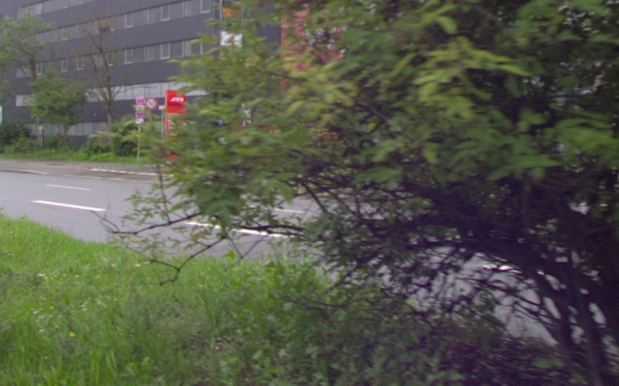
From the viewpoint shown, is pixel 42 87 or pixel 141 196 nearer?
pixel 141 196

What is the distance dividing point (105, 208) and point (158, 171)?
12.8m

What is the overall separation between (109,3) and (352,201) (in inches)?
1237

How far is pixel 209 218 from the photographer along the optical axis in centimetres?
1165

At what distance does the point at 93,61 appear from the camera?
119 feet

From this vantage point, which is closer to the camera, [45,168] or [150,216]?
[150,216]

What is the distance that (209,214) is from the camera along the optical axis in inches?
498

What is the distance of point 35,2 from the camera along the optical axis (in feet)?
158

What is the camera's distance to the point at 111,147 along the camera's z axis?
37.1 metres

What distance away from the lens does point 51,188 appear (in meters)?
18.9

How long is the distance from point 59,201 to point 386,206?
7.21 m

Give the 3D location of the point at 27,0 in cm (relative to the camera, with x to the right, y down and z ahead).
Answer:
(-2139, -1419, 4929)

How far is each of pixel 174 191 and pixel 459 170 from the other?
29.5 feet

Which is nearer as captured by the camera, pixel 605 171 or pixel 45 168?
pixel 605 171

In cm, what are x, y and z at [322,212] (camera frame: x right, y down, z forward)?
(25, 36, 1323)

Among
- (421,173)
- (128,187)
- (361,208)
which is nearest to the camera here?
(361,208)

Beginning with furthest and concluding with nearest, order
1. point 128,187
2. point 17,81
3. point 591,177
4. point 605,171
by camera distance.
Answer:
point 17,81
point 128,187
point 591,177
point 605,171

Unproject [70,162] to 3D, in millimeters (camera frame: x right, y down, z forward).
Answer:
(-11930, -1501, 33214)

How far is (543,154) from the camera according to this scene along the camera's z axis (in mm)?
2390

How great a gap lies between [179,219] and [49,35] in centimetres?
3763

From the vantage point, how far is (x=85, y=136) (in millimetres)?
44258

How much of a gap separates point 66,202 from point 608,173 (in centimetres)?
1390

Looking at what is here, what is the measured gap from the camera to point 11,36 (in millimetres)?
41607
